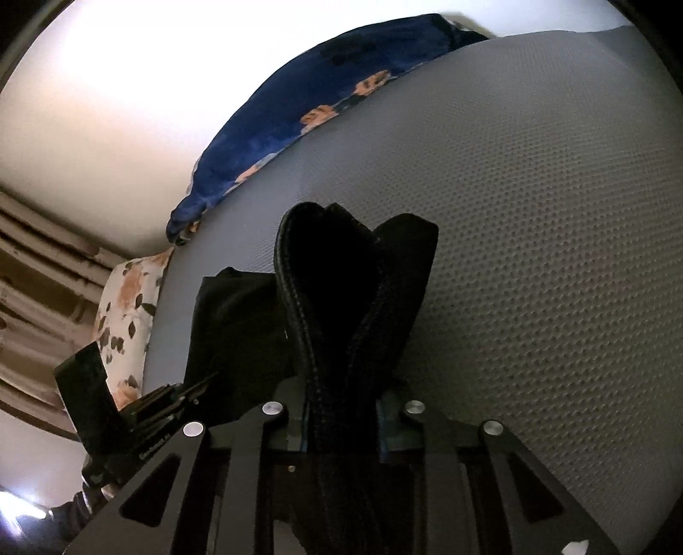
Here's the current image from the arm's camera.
Between the surface at column 537, row 377 and the floral pillow at column 128, row 308, the distance is 38 inches.
From the lens, the surface at column 537, row 377 is about 4 inches away.
Of the surface at column 383, row 147 and the surface at column 214, row 111, nearest the camera position is the surface at column 383, row 147.
Looking at the floral pillow at column 128, row 308 and the surface at column 247, row 158, the camera sits closer to the surface at column 247, row 158.
Of the surface at column 147, row 189 and the surface at column 521, row 390, the camera is closer to the surface at column 521, row 390.
The photo places the surface at column 144, row 131 at a depth of 16 inches.
